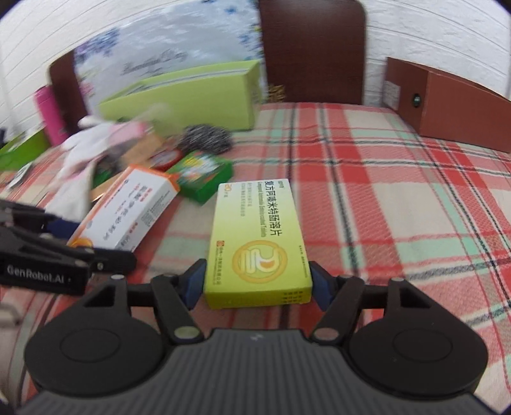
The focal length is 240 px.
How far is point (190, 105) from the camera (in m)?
0.328
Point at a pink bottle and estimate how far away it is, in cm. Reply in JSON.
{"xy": [57, 134], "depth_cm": 50.0}
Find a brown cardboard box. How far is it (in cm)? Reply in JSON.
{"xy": [444, 105], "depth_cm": 25.8}
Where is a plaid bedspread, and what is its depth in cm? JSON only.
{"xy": [389, 202], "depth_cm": 21.4}
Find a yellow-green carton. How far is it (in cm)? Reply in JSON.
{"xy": [258, 264], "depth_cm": 12.7}
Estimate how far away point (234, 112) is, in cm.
32.9
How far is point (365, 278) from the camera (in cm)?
15.6
